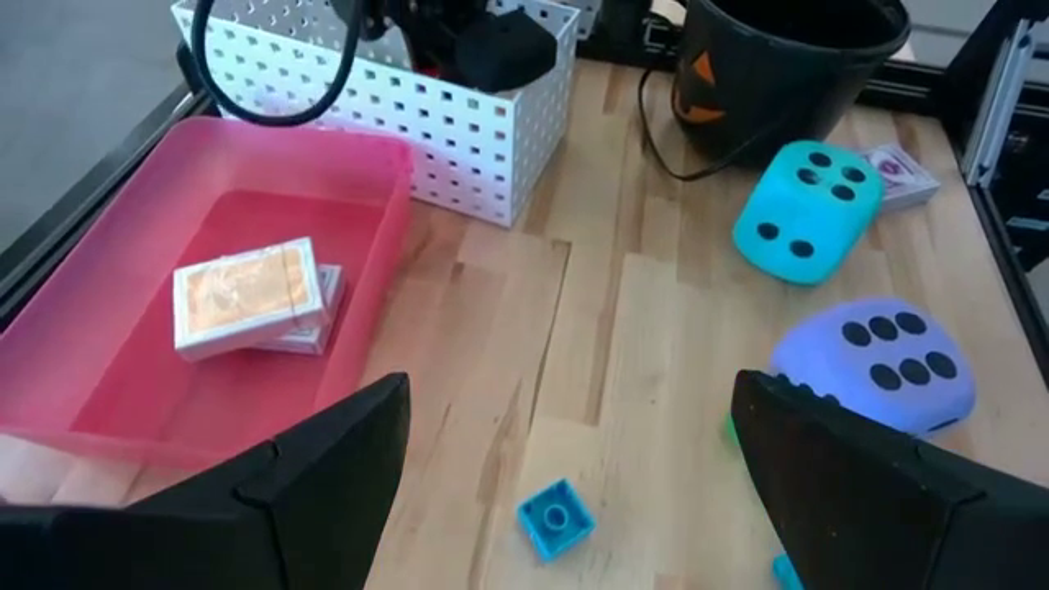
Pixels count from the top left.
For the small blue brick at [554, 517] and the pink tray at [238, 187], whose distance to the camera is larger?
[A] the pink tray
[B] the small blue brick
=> [A] the pink tray
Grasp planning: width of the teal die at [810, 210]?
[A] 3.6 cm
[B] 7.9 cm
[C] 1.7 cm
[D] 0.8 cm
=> [B] 7.9 cm
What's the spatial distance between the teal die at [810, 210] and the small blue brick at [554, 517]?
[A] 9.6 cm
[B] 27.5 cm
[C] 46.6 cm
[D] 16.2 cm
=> [B] 27.5 cm
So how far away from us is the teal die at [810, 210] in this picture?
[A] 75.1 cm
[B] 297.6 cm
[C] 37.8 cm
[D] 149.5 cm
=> [C] 37.8 cm
